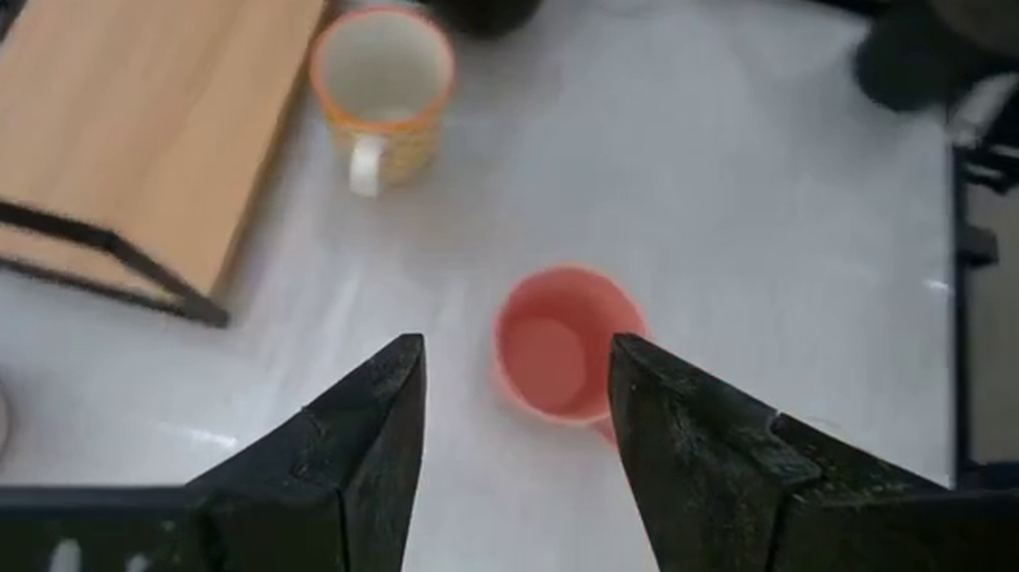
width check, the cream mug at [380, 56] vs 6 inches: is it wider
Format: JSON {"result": false}
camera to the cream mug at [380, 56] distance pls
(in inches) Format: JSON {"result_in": 15.6}
